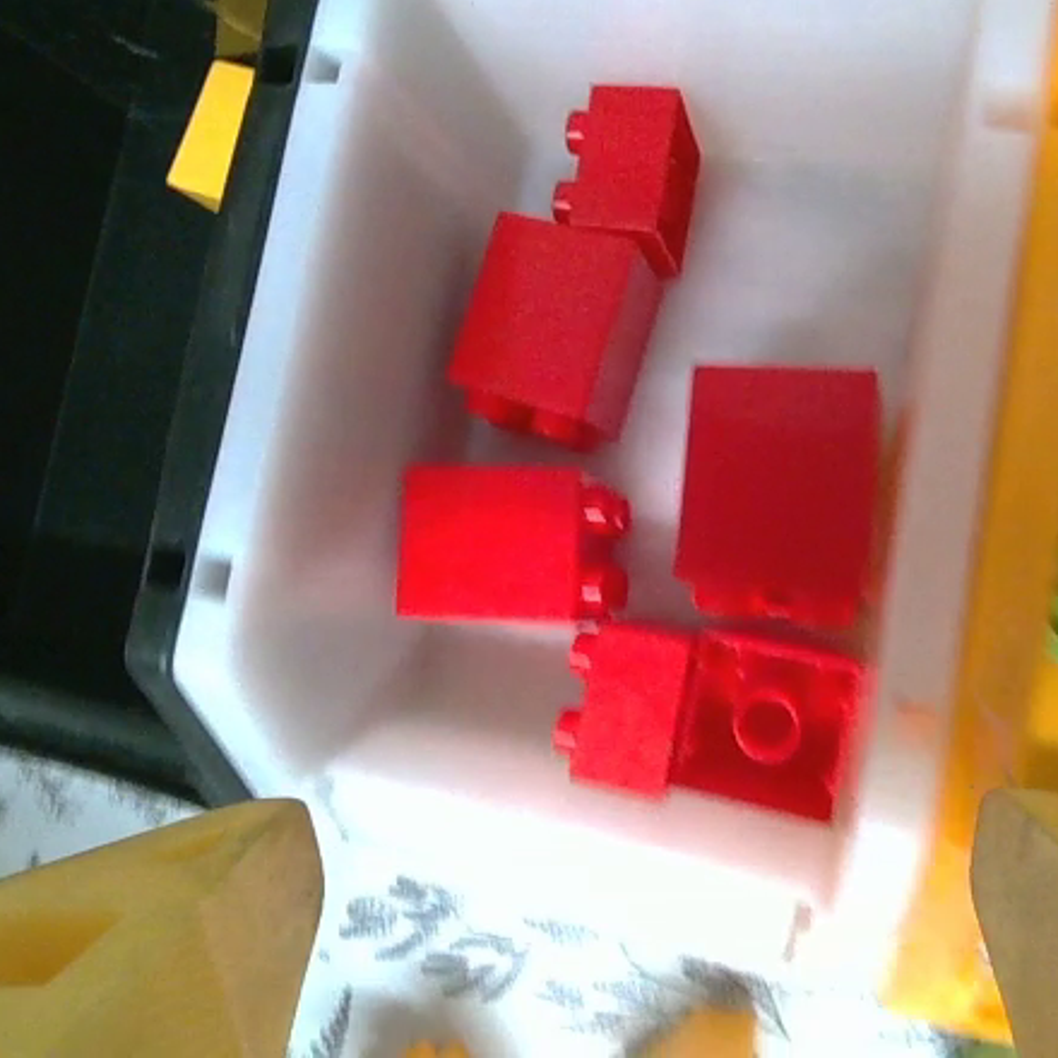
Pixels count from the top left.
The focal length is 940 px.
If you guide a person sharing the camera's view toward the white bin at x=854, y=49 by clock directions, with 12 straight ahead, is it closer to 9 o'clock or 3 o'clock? 3 o'clock
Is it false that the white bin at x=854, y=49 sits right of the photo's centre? no
